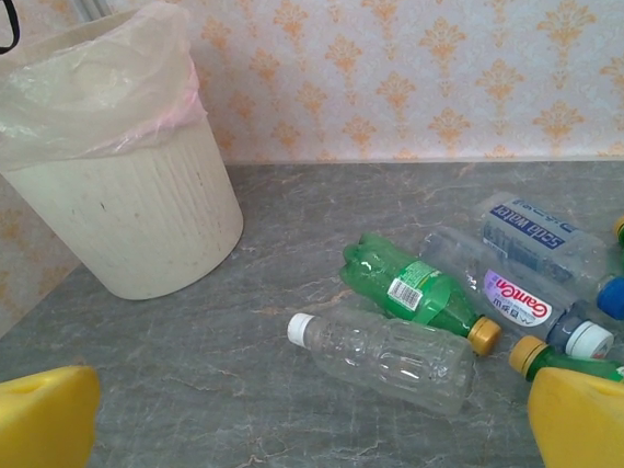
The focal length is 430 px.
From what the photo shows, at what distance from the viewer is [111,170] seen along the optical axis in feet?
1.439

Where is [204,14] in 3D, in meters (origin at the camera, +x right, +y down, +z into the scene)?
(-0.173, -0.351, 0.678)

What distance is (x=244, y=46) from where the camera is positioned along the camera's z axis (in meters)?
0.685

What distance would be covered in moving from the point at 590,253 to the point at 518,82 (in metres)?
0.293

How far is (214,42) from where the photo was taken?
27.68 inches

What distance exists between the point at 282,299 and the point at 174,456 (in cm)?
18.8

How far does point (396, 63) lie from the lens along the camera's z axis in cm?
60.3

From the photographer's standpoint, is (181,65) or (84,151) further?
(181,65)

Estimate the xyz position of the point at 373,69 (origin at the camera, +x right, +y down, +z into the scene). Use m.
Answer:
(0.091, -0.242, 0.624)

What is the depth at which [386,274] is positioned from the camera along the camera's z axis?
1.316ft

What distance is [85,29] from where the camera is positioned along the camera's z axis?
1.879ft

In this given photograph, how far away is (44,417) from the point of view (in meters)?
0.076

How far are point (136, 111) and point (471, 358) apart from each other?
38.1 centimetres

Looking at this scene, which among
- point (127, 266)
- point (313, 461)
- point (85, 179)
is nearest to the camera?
point (313, 461)

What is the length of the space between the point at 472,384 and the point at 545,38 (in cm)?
42.2

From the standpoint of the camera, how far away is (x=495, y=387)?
0.349 m

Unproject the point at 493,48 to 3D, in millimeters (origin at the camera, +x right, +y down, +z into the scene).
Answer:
(233, -238, 541)

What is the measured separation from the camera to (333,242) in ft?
1.802

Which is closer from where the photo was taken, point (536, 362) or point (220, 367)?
point (536, 362)

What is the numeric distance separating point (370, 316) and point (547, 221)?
0.623 feet

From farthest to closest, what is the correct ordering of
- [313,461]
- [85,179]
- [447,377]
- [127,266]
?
[127,266] > [85,179] > [313,461] > [447,377]

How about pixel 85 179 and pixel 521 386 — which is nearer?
pixel 521 386

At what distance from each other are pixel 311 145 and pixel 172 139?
0.331 meters
